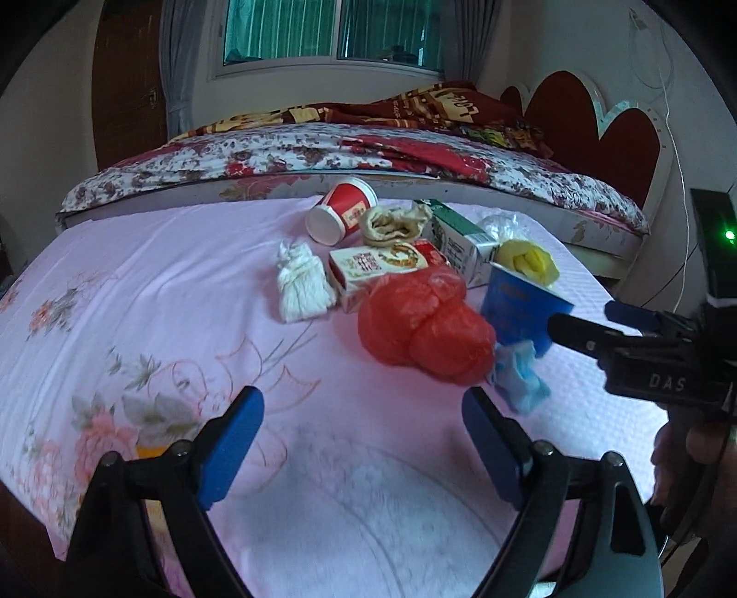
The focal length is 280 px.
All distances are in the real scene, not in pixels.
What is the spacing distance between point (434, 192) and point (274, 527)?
0.58 m

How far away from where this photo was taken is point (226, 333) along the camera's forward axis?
21.8 centimetres

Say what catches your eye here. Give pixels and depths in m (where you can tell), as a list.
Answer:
- light blue wad (523, 377): 0.158 m
- blue paper cup (521, 308): 0.176 m
- yellow wad (530, 260): 0.221 m
- red cup (343, 209): 0.313 m
- green carton (461, 239): 0.264 m
- food box (383, 272)

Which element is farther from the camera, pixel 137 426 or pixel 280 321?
pixel 280 321

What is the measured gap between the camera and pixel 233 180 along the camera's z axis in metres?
0.47

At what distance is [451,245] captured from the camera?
0.923ft

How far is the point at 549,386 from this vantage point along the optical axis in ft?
0.62

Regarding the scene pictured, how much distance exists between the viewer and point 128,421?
0.14 m

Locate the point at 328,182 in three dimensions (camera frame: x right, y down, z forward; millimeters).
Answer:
(-61, -252, 498)

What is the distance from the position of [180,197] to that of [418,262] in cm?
51.2

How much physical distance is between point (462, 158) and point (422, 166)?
112 millimetres

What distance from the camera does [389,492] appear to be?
0.14 m

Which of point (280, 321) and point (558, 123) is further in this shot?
point (558, 123)

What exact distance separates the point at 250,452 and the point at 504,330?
0.623 ft

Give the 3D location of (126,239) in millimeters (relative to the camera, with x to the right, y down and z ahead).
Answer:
(-389, -124, 337)

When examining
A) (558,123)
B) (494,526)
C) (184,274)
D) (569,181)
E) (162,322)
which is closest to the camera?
(494,526)

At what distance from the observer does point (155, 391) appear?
166 millimetres

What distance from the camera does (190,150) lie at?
452 millimetres
